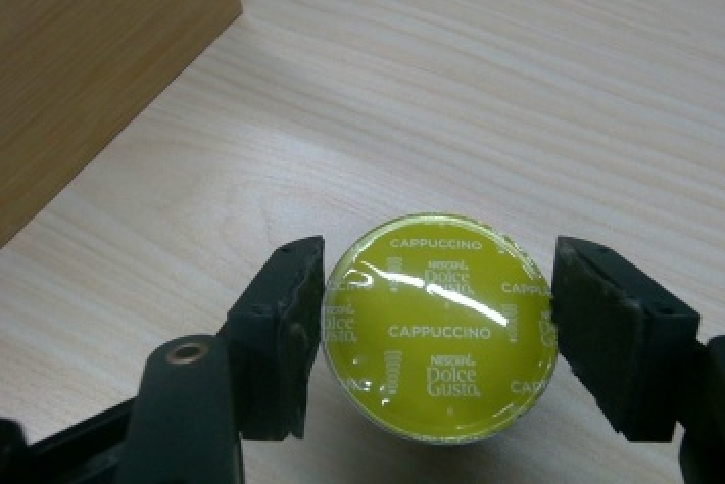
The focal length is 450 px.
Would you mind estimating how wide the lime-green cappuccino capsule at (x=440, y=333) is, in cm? about 4.4 cm
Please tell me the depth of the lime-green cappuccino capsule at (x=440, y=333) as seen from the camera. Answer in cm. about 8.2 cm
